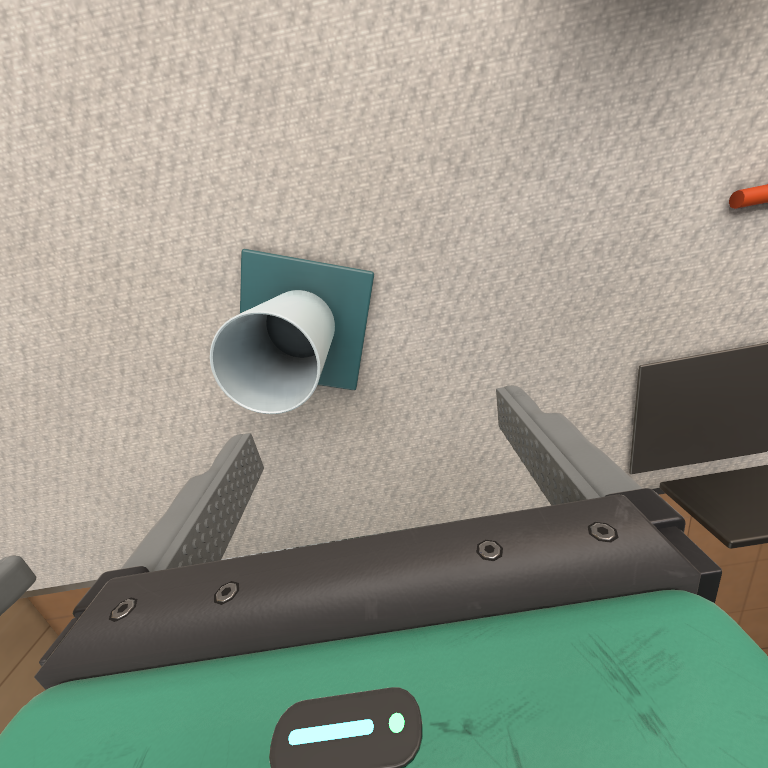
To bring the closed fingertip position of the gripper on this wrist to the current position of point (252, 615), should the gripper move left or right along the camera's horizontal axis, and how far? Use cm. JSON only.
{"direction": "left", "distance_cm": 1.9}

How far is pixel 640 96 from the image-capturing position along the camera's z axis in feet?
1.02

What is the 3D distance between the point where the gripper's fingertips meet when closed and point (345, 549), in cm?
9.2

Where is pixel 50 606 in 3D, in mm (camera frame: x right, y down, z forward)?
(-1631, 1088, 1751)

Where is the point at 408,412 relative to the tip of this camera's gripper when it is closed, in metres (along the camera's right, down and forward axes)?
(0.033, 0.013, 0.258)

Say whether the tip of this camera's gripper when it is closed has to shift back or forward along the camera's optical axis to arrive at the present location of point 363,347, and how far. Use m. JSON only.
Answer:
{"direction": "forward", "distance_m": 0.226}

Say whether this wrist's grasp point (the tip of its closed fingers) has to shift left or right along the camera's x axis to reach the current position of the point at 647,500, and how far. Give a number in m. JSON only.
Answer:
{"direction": "right", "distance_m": 0.065}

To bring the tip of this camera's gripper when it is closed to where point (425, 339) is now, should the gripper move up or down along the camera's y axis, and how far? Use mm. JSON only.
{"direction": "up", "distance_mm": 69}

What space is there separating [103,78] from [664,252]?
20.99 inches

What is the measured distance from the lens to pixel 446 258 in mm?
358

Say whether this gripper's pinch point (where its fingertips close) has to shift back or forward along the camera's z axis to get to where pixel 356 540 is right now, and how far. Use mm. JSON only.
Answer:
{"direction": "back", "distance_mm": 89}

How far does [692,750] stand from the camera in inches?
1.50

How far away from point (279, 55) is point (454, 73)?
0.478 ft

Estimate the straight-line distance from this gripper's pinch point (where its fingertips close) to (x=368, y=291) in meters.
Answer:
0.23

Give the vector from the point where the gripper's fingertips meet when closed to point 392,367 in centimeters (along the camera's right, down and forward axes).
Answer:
(1.3, -3.9, 23.6)

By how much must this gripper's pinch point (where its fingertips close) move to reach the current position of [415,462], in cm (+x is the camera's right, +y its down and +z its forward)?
(4.3, 7.7, 28.4)

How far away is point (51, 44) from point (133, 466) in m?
0.41

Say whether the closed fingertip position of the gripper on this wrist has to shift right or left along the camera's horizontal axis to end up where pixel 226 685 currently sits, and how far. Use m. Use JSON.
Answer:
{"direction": "left", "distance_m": 0.019}

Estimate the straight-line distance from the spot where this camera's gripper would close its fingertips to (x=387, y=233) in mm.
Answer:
248

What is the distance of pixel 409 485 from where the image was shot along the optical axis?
1.511 feet
